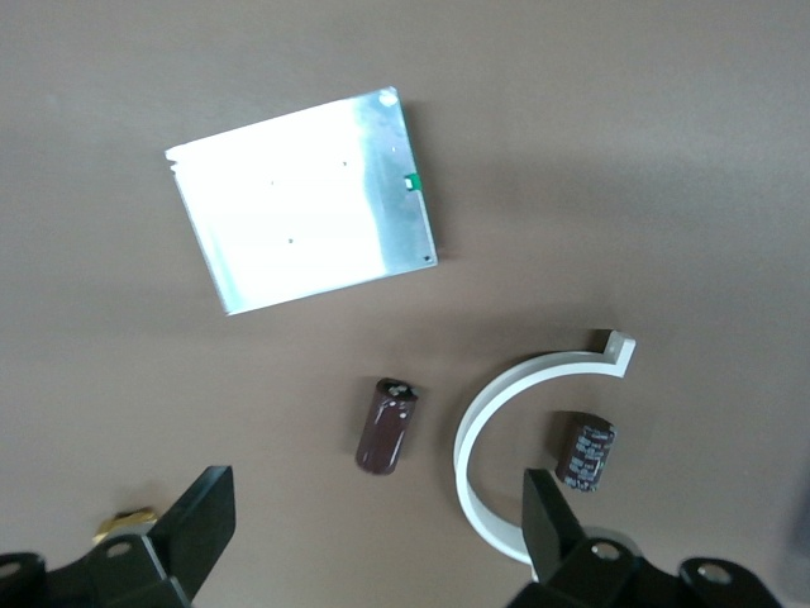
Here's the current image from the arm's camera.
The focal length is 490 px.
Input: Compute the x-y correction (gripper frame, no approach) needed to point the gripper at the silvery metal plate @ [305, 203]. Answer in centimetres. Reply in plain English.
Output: To line the gripper up with the silvery metal plate @ [305, 203] in its own frame, it should move 4.7 centimetres to the left and 11.1 centimetres up.
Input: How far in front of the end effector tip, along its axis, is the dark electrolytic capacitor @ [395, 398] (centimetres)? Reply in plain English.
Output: Along the tool axis, the dark electrolytic capacitor @ [395, 398] sits beyond the tool tip by 15.8 centimetres.
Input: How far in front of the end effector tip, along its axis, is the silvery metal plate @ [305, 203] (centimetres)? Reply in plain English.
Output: Along the tool axis, the silvery metal plate @ [305, 203] sits beyond the tool tip by 11.9 centimetres.
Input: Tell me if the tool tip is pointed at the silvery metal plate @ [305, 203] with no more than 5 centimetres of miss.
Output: no
